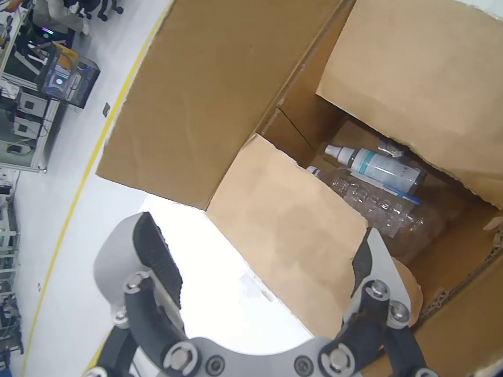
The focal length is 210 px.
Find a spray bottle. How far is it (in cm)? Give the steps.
Pixel: (377, 166)
Endpoints: (326, 147), (419, 183)
Apparent span = sqrt((419 - 326)**2 + (183 - 147)**2) = 100 px
Real span ~ 14.0 cm
Distance from the camera = focal length * real span / apparent span = 210 * 14.0 / 100 = 29.4 cm
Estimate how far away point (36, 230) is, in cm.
265.3
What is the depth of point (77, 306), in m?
2.04
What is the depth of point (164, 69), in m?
0.18
